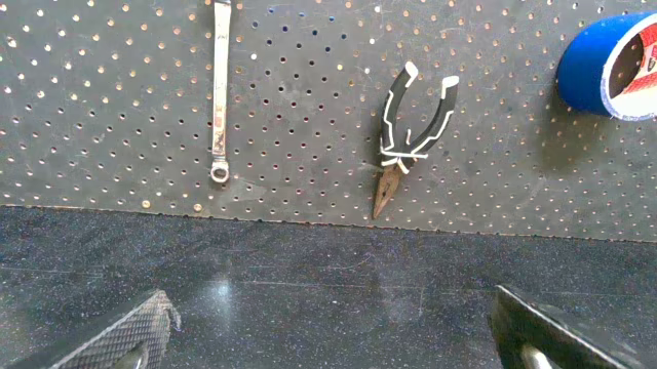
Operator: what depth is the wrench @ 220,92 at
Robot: About 298 mm
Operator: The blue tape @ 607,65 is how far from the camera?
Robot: About 278 mm
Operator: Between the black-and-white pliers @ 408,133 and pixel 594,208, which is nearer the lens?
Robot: The black-and-white pliers @ 408,133
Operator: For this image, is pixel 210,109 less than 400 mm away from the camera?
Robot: Yep
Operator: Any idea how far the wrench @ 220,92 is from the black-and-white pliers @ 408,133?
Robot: About 185 mm
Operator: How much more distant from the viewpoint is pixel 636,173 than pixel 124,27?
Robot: About 105 mm
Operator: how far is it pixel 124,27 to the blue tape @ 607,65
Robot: About 406 mm
